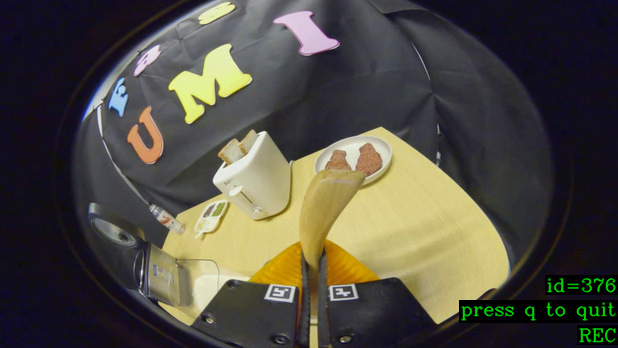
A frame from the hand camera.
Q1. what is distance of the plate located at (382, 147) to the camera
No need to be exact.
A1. About 368 mm.

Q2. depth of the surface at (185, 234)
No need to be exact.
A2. About 480 mm.

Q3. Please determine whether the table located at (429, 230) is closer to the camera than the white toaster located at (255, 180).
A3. Yes.

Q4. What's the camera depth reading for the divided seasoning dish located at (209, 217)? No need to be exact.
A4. About 466 mm.

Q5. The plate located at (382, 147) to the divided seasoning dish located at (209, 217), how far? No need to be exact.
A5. About 593 mm.

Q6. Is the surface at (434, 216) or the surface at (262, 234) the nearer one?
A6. The surface at (434, 216).

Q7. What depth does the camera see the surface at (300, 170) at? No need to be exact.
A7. About 478 mm.

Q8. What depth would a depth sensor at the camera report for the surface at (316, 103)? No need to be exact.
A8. About 556 mm.

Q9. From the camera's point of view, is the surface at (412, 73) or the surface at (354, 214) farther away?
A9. The surface at (412, 73).

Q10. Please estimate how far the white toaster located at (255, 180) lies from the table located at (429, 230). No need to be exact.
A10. About 328 mm.

